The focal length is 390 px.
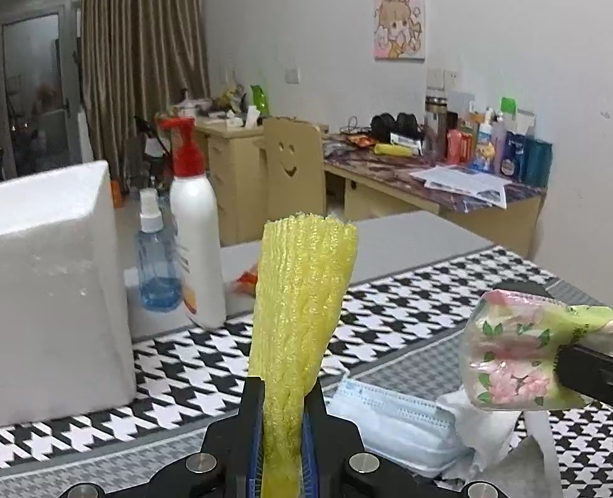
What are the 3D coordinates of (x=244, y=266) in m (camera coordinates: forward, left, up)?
(0.489, 0.079, -0.022)

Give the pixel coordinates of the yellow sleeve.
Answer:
(299, 328)

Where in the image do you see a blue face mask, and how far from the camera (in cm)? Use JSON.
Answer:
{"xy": [397, 432], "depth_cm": 22.3}

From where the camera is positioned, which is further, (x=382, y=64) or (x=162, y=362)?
(x=382, y=64)

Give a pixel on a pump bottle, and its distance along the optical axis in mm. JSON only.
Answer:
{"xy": [196, 240], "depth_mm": 329}

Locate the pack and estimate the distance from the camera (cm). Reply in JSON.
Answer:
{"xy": [522, 353], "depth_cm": 14.5}

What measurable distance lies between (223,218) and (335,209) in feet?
3.48

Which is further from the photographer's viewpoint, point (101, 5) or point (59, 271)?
point (101, 5)

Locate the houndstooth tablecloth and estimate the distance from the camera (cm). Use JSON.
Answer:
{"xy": [26, 454], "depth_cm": 20.4}

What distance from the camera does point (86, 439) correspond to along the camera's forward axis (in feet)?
0.75

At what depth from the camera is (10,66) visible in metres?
2.55

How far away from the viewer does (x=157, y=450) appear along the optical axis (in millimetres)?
231

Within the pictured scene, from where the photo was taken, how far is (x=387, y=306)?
41.6 cm

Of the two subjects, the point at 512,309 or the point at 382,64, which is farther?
the point at 382,64

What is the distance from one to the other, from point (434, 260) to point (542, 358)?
39.5 centimetres

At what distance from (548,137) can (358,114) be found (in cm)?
98.0

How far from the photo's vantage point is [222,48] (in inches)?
120.11

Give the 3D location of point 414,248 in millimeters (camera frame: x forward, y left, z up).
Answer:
(564, -162, 3)

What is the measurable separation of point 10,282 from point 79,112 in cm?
377.3

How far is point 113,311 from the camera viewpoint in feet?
0.81

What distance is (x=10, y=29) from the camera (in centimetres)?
241.1

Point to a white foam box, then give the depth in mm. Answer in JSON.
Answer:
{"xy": [20, 291], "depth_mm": 196}

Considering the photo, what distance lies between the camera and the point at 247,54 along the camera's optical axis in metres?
2.69
